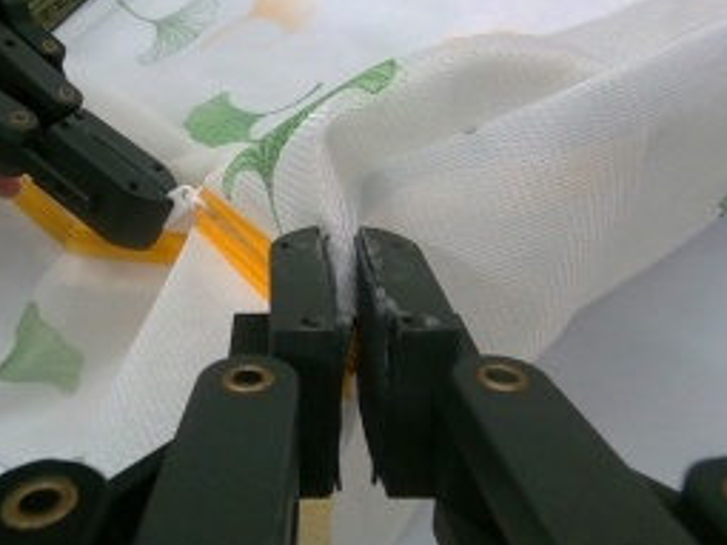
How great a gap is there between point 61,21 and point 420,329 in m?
0.358

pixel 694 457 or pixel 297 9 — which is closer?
pixel 694 457

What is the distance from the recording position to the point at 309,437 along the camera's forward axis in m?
0.082

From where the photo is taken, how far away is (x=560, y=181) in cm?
13.8

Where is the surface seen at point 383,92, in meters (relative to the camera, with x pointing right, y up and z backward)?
(0.004, 0.039, -0.136)

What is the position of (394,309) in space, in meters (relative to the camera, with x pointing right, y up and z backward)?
(0.004, -0.005, -0.083)

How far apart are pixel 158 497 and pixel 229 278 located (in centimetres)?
10.8

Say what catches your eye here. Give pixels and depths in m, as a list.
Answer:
- orange zipper (235, 243): 0.158 m

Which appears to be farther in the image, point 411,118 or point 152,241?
point 152,241

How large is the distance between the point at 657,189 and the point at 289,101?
0.519ft

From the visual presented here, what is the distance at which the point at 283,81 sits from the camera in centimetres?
27.5

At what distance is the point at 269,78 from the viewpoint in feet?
0.912

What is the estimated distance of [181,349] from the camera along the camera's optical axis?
15.0cm

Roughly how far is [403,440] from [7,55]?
0.554 feet

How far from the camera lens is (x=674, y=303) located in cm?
18.5

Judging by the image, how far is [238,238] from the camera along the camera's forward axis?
158 millimetres

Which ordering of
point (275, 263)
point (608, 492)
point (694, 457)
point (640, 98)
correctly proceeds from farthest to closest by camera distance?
point (694, 457) > point (640, 98) > point (275, 263) > point (608, 492)

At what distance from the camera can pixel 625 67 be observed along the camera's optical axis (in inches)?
5.59
